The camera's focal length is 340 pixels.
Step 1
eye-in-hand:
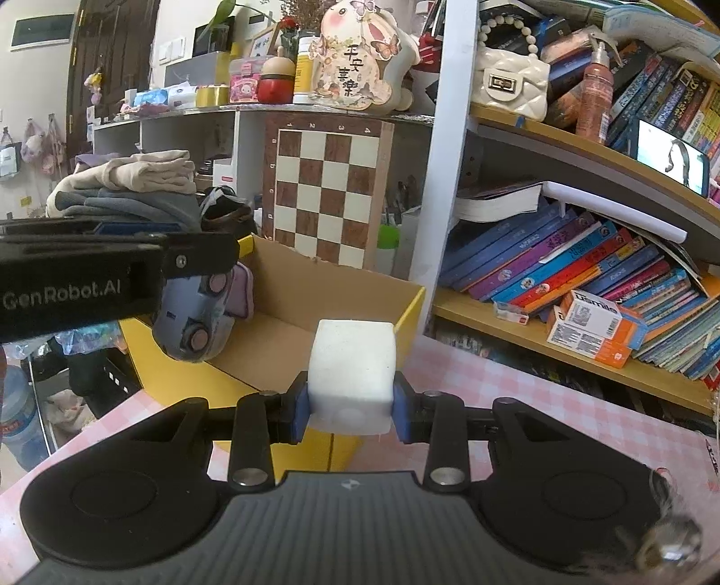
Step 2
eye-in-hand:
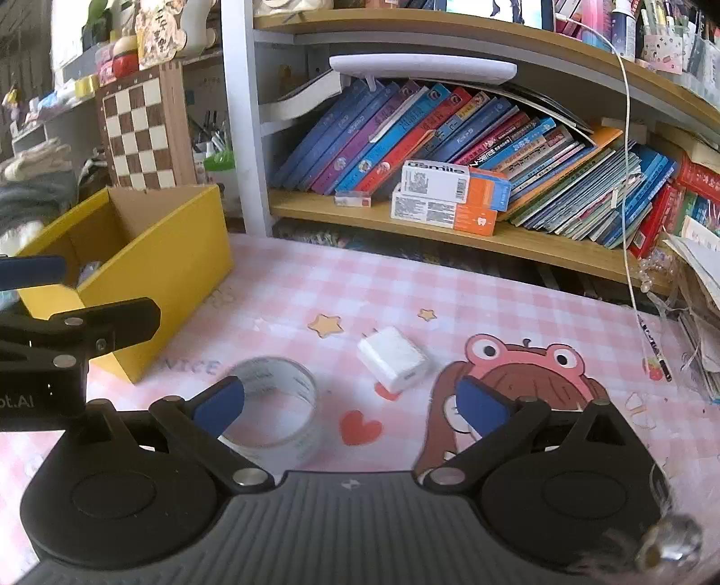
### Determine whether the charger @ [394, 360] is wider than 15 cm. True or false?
false

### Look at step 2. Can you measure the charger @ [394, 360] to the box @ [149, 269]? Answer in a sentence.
That's roughly 24.2 cm.

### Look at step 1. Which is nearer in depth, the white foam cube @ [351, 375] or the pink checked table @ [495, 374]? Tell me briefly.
Looks like the white foam cube.

